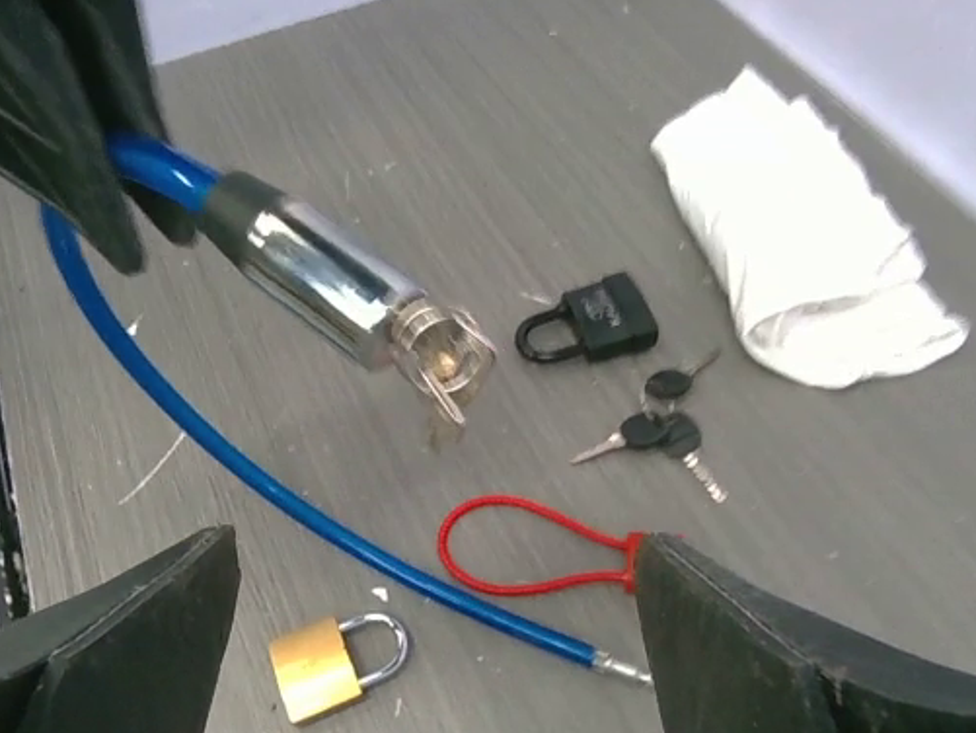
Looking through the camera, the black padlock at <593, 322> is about 19.7 inches away.
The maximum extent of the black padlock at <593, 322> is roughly 3.5 inches.
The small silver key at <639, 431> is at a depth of 18.5 inches.
